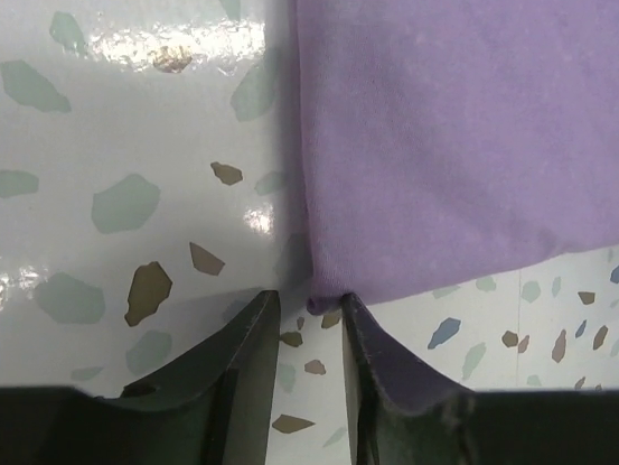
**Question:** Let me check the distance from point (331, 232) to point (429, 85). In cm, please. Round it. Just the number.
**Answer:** 6

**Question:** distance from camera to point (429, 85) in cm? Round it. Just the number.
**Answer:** 14

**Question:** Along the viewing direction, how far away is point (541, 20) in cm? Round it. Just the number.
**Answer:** 16

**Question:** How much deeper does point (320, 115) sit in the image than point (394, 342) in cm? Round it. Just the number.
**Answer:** 3

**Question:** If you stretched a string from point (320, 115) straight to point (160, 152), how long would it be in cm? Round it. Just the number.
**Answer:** 5

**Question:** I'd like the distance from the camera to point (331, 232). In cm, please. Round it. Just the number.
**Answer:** 14

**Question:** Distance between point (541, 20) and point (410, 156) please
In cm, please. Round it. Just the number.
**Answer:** 8

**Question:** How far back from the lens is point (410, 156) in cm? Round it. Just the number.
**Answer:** 14

